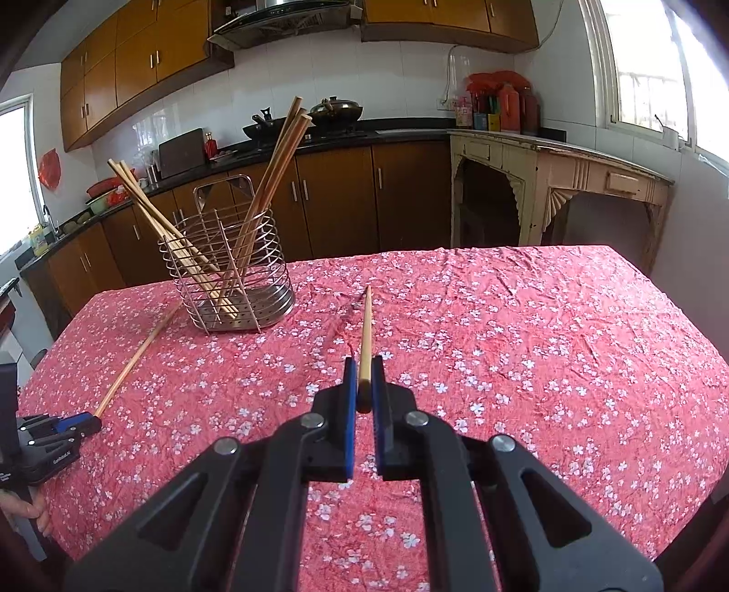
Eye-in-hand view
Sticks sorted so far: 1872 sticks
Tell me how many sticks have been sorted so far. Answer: 1872 sticks
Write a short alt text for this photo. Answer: Gripper and wooden sticks at a kitchen table
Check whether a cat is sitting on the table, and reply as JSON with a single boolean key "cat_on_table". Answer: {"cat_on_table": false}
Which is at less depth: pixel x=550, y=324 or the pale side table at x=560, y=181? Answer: pixel x=550, y=324
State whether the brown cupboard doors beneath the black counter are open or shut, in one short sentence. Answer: The brown cupboard doors beneath the black counter are shut.
